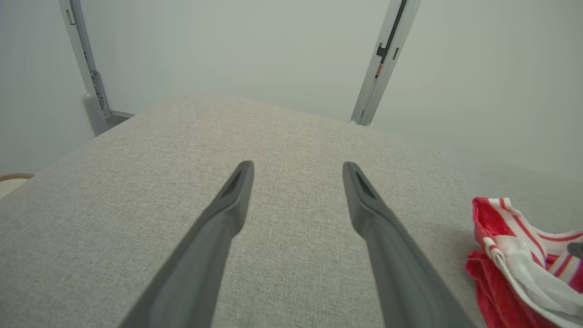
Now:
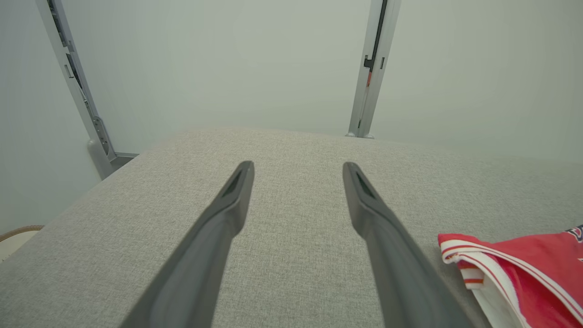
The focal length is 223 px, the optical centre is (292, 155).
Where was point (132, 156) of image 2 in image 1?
[127, 115]
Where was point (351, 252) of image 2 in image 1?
[348, 232]
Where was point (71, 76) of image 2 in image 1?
[72, 23]
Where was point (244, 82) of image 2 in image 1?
[252, 54]
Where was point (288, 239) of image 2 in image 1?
[288, 213]
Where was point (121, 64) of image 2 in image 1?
[125, 18]
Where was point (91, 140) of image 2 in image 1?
[87, 93]
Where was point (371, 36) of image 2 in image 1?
[389, 24]
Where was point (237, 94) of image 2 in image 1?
[244, 66]
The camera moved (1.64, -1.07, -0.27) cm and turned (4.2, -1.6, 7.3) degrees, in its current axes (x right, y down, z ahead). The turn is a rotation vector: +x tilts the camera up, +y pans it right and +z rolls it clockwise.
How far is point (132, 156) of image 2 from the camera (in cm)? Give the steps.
Same point in image 1: (127, 115)
Lens distortion: small
With the camera's turn undone = (127, 115) rotated by (-4.2, 1.6, -7.3) degrees = (135, 153)
Parallax in x = 135 - 132 = 3 px, too small to triangulate
Depth by eye ≈ 96.9 cm
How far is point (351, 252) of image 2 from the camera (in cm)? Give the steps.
Same point in image 1: (348, 232)
Lens distortion: small
With the camera's turn undone = (348, 232) rotated by (-4.2, 1.6, -7.3) degrees = (367, 243)
Parallax in x = 367 - 351 = 16 px
Pixels from centre = 367 - 292 = 75 px
Depth = (focal length × move right - pixels from centre × move ahead) / parallax = (223 × 1.64 - 75 × (-0.27)) / 16 = (365.72 - (-20.25)) / 16 = 385.97 / 16 = 24.1 cm
